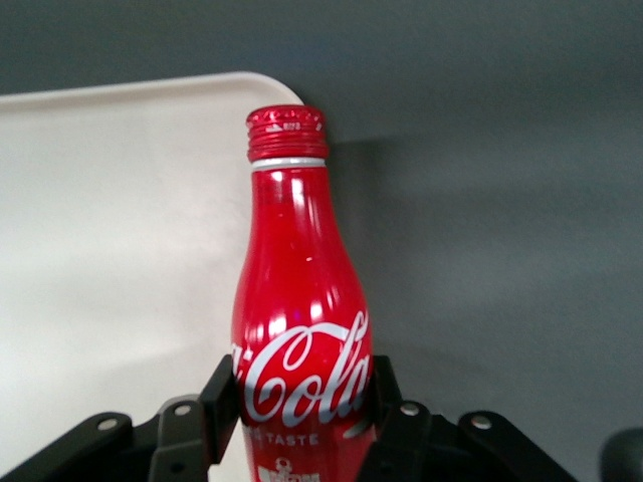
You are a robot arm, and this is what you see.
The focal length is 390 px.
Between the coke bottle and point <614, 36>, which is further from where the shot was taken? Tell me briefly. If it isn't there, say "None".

Point <614, 36> sits farther back.

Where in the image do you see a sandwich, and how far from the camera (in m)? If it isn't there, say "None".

None

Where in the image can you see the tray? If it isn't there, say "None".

<110, 231>

